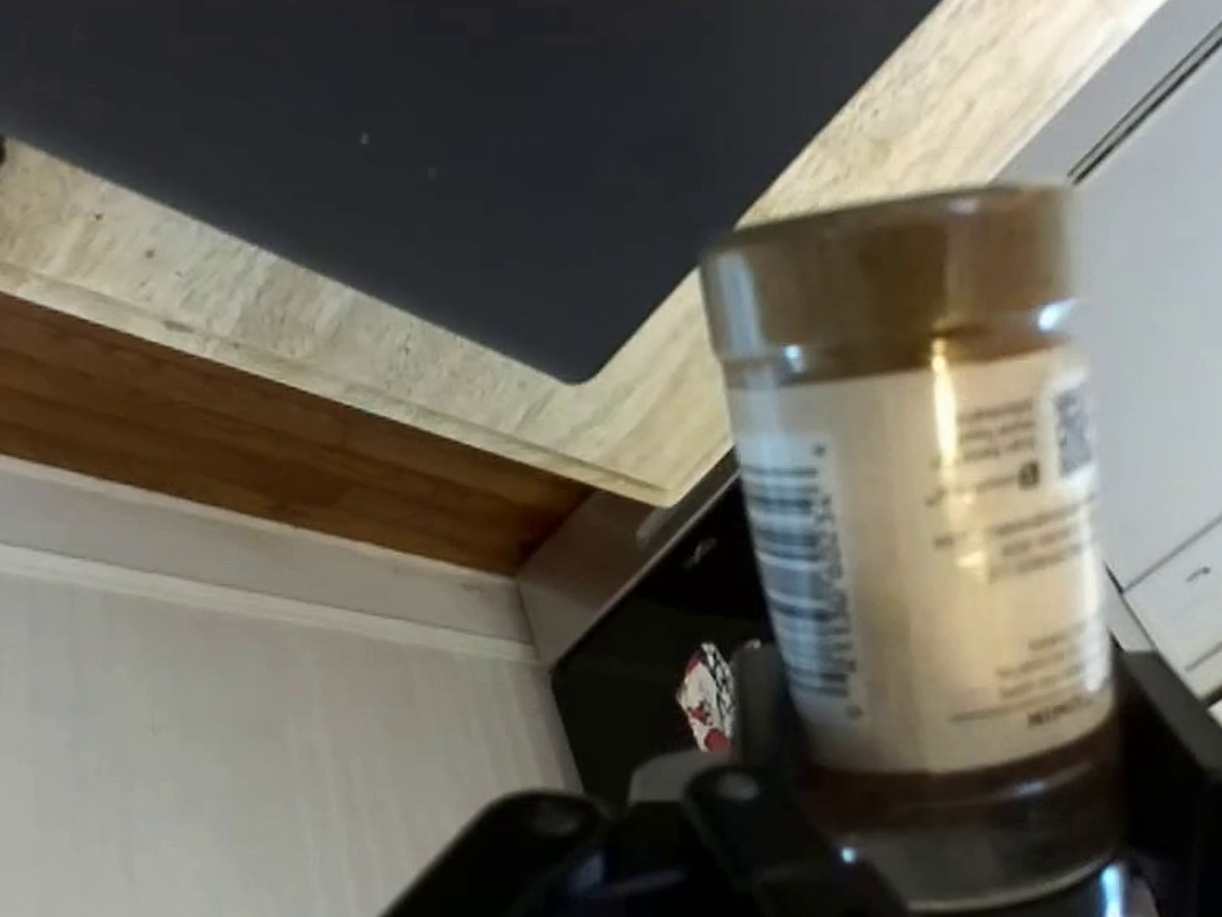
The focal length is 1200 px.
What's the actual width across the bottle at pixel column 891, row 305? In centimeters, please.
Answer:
3.9
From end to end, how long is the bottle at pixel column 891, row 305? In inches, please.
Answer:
3.1
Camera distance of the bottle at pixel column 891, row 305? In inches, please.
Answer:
4.9
